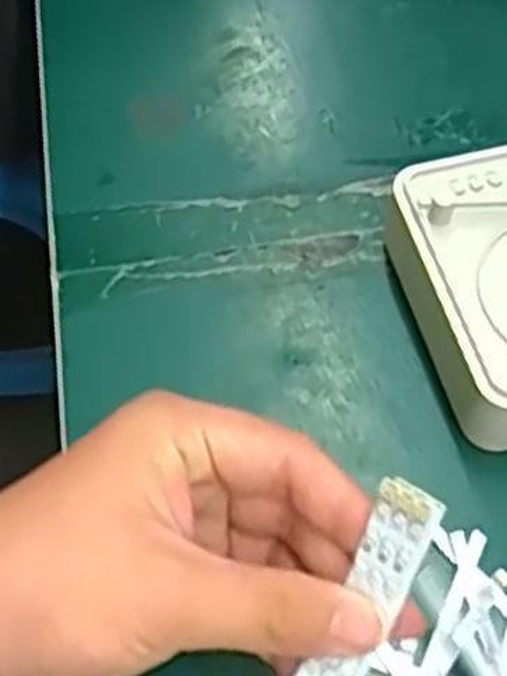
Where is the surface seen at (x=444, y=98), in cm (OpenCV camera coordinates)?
(10.2, -12.8, 51.8)

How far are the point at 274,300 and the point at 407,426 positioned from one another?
0.084 metres

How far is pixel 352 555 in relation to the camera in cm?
31.5

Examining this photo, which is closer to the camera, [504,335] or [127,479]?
[127,479]

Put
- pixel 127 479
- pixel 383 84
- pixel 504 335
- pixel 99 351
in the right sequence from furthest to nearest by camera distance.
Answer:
pixel 383 84
pixel 99 351
pixel 504 335
pixel 127 479

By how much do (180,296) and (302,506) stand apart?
169mm

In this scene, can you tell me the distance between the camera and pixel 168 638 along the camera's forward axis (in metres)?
0.295

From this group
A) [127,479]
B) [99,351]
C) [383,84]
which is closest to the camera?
[127,479]

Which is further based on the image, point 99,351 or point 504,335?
point 99,351

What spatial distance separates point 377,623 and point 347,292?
18.7 centimetres

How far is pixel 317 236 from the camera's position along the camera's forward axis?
0.480 meters

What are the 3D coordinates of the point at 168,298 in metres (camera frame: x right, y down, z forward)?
(-0.040, -0.019, 0.466)

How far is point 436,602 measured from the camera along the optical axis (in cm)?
38.6

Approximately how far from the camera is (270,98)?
1.723ft

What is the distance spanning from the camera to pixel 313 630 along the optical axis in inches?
12.09

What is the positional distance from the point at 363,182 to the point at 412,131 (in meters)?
0.044

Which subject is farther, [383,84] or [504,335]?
[383,84]

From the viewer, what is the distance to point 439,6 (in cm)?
55.0

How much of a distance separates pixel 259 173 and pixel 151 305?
92 mm

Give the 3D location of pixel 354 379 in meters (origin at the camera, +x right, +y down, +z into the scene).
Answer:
(0.045, 0.017, 0.443)

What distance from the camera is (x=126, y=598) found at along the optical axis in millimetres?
289

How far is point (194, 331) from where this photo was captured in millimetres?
457

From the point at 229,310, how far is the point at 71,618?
199 millimetres
